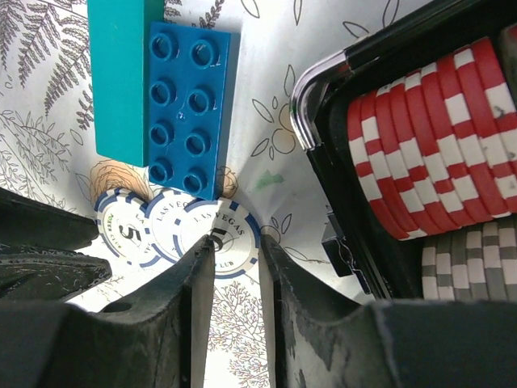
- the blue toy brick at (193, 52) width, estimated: 3.2 cm.
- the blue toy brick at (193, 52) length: 6.1 cm.
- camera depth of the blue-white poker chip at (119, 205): 16.9 cm.
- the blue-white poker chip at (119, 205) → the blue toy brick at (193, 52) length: 8.5 cm.
